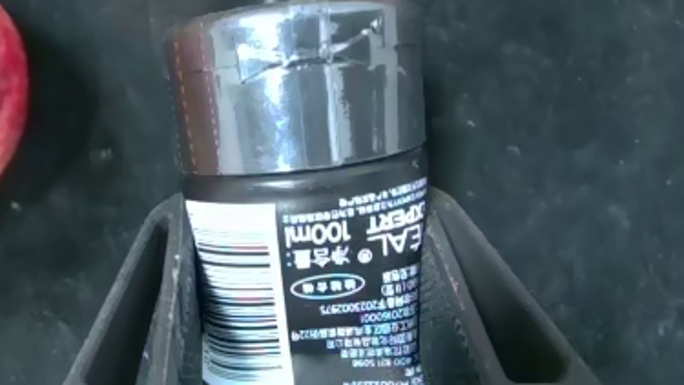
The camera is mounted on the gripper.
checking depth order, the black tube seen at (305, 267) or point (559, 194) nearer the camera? the black tube seen at (305, 267)
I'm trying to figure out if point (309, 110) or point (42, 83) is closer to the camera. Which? point (309, 110)
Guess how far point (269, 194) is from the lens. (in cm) 9.9 centimeters
